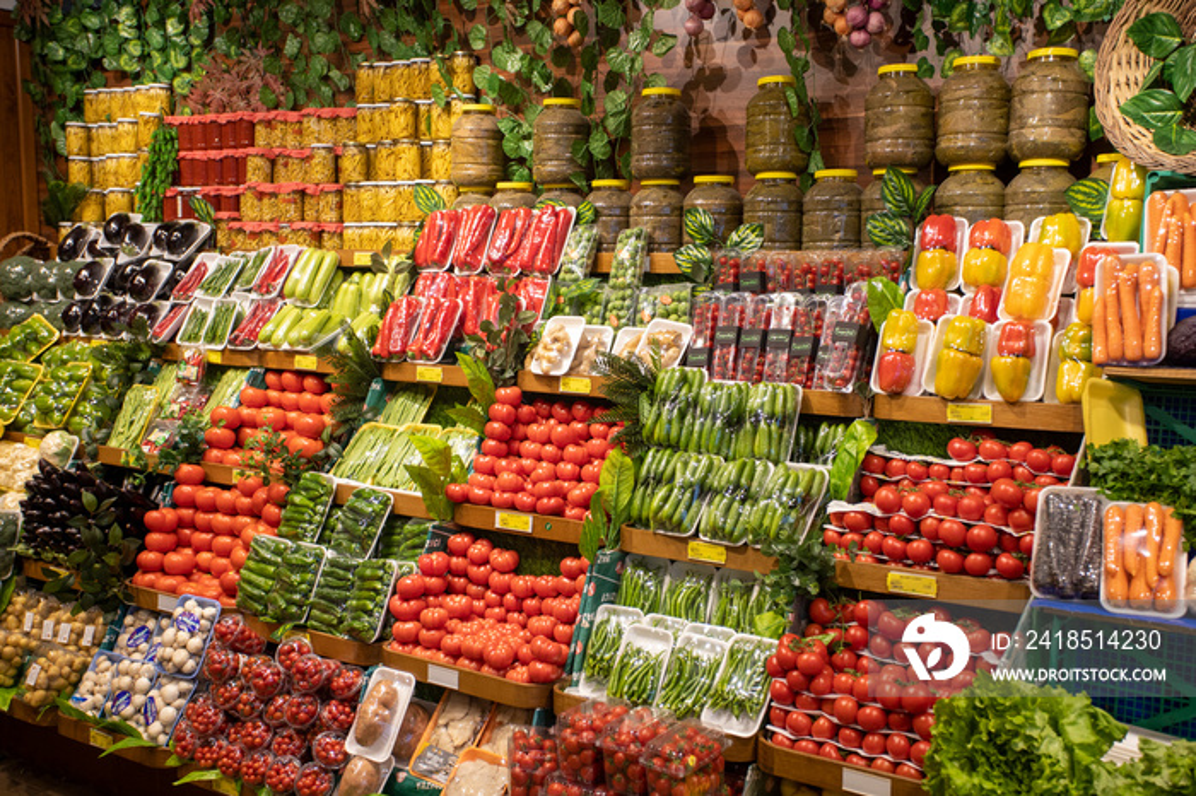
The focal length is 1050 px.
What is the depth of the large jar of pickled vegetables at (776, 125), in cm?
408.6
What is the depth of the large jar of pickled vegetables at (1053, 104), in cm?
352.0
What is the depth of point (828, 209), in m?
3.947
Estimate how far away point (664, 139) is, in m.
4.320
